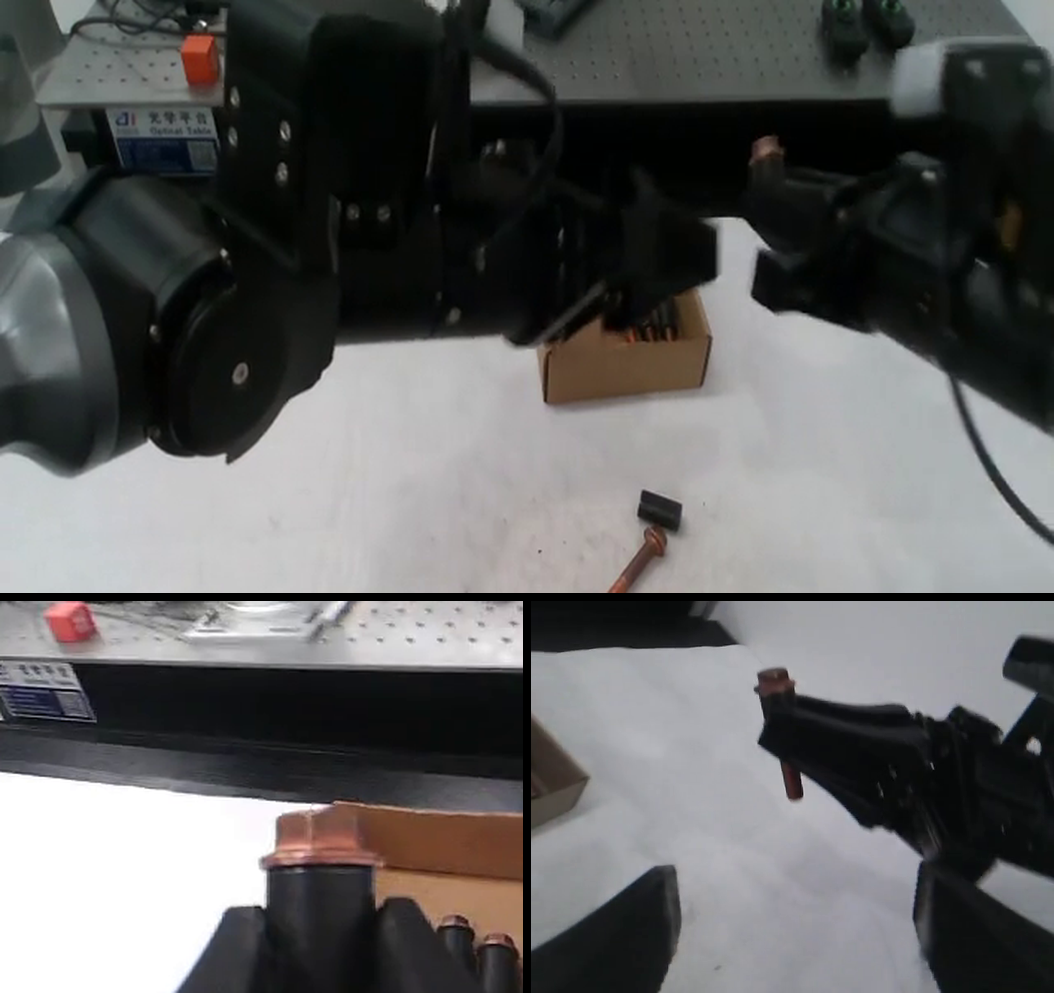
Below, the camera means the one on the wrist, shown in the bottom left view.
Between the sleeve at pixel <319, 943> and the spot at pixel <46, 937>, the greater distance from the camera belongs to the spot at pixel <46, 937>.
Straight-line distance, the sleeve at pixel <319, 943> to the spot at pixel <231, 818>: 434 mm.
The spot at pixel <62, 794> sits 621 mm from the camera.
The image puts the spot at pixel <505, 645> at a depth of 514 mm.
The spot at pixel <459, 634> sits 541 mm from the camera.
